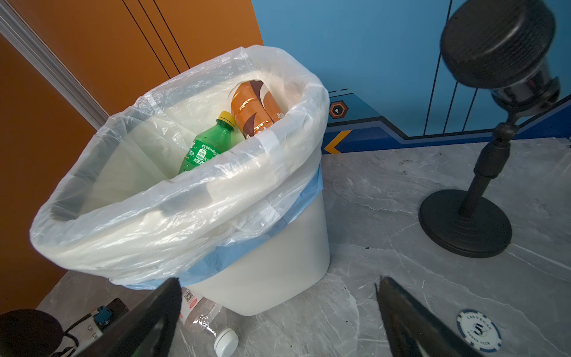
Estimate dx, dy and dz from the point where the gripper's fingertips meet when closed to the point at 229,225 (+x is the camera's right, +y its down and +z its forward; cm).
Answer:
(-3.5, -1.4, 5.5)

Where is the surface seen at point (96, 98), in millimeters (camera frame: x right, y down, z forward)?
(-580, -221, 636)

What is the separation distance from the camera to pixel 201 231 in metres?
0.125

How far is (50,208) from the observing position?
150 millimetres

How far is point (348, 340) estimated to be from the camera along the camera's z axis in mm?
277

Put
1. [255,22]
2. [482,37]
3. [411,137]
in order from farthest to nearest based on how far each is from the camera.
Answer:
1. [411,137]
2. [255,22]
3. [482,37]

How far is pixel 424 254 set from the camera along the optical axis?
12.59 inches

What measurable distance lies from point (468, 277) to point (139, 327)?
1.294 feet

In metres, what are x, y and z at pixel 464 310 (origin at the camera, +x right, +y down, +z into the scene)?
(0.245, 0.169, 0.263)

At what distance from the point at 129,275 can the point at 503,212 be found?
490 mm

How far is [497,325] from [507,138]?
0.212m

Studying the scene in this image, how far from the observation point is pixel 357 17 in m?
0.356

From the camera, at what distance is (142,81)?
55.2 centimetres

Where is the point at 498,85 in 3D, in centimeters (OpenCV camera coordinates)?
(14.0, -5.2, 12.7)

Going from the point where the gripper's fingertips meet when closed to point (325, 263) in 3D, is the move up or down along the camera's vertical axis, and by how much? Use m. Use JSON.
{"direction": "down", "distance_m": 0.082}

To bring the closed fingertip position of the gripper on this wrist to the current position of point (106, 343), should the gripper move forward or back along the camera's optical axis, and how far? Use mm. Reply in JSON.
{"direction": "back", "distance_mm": 34}

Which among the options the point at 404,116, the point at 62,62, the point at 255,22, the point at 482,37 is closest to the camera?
the point at 482,37

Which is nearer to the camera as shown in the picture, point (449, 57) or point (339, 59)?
point (449, 57)

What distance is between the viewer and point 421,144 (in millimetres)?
484

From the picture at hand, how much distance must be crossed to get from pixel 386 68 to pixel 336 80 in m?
0.097

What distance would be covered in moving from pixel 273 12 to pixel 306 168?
354 millimetres

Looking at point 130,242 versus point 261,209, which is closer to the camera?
point 130,242

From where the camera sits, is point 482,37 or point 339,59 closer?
point 482,37

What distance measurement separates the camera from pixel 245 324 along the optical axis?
0.328 meters

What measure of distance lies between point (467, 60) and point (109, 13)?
2.130 ft

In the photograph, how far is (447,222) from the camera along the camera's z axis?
324 millimetres

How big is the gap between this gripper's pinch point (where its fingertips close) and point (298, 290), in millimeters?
253
